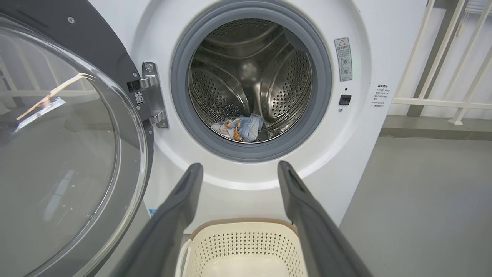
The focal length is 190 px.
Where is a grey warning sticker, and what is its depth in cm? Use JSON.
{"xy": [342, 45], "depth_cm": 33.7}
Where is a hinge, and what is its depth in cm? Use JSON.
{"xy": [144, 87], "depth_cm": 33.7}
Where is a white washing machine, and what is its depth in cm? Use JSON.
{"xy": [185, 49], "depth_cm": 33.9}
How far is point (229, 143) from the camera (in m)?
0.48
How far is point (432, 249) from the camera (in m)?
0.56
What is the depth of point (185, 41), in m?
0.33
